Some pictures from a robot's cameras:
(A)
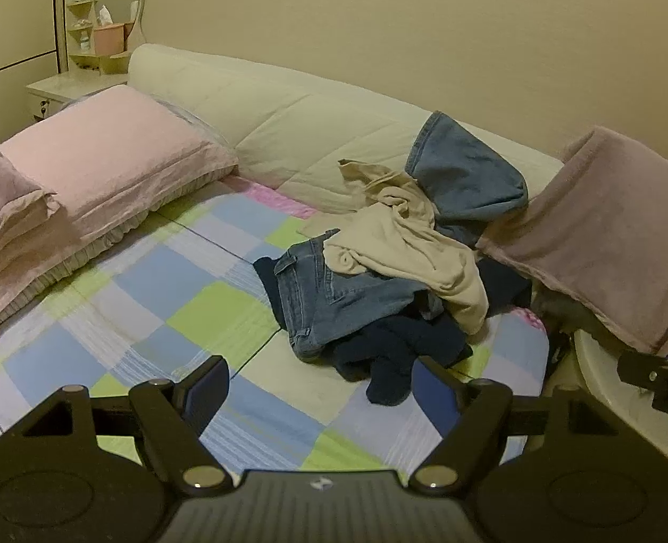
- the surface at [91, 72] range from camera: 134.4 centimetres.
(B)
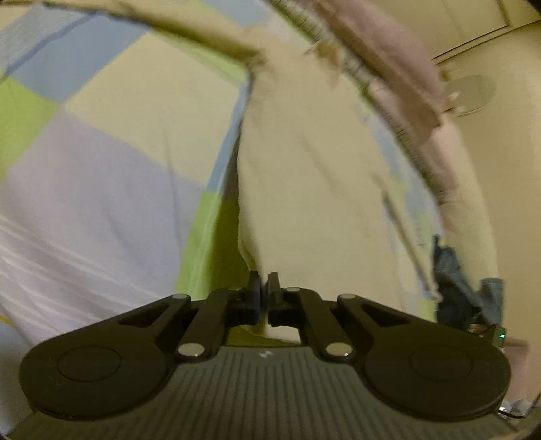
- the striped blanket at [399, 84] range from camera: 64.9 centimetres.
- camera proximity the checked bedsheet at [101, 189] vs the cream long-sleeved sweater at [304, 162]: The checked bedsheet.
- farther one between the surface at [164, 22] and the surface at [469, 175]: The surface at [469, 175].
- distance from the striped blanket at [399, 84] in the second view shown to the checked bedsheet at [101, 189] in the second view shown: 83.9 centimetres.
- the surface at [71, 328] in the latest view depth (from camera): 11.0 centimetres.
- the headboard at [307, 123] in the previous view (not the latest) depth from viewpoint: 87.3 centimetres.
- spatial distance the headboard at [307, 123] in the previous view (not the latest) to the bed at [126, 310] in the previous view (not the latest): 55.6 centimetres.
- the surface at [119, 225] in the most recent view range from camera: 15.5 centimetres.
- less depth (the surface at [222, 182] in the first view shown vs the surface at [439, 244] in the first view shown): The surface at [439, 244] in the first view shown.
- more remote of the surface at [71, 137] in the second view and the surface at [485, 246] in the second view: The surface at [485, 246] in the second view.
